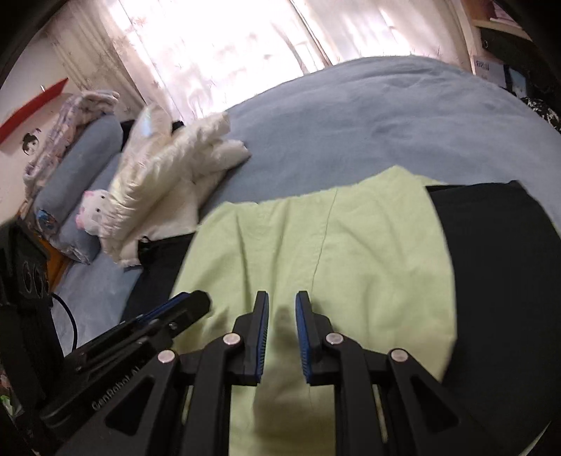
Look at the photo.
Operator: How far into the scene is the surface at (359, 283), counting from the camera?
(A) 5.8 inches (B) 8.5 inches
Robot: A
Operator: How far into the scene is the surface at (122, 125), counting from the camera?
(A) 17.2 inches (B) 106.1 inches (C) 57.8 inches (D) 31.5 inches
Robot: D
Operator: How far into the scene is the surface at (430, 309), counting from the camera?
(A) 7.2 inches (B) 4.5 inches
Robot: B
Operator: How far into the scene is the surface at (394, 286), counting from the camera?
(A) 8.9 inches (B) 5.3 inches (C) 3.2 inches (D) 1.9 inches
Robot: B
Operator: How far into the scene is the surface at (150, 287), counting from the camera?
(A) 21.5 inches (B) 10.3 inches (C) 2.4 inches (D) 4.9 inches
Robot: B
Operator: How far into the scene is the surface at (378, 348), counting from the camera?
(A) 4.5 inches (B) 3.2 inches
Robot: A
